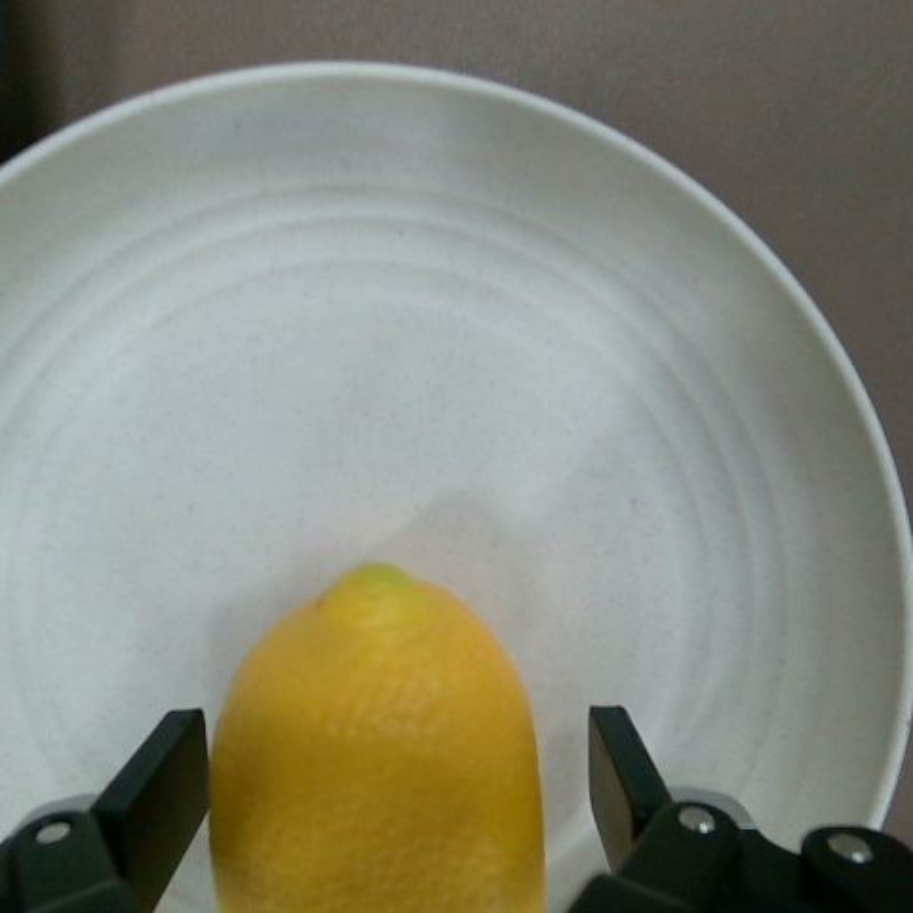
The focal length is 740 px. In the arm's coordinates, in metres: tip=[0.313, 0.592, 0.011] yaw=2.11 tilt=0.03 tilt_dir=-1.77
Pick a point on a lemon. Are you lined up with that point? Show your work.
Lemon: pixel (379, 752)
Spot straight below the gripper: (397, 727)
Error right in the image ≈ 0.001 m
Error up in the image ≈ 0.015 m (measured in the arm's xy plane; from this camera angle, the point appears below the landing spot)
Image right, in the arm's axes = (cos(yaw), sin(yaw)) = (cos(2.11), sin(2.11)) = (-0.513, 0.858)
Image up, in the arm's axes = (-sin(yaw), cos(yaw)) = (-0.858, -0.513)
Move = error right × image right + error up × image up = 0.001 × (-0.513, 0.858) + 0.015 × (-0.858, -0.513) = (-0.013, -0.007) m
New position = tip + move = (0.313, 0.592) + (-0.013, -0.007) = (0.300, 0.585) m
Length of the move = √((-0.013)² + (-0.007)²) = 0.015 m
Lined up (within 0.02 m)? 0.015 < 0.02, so yes
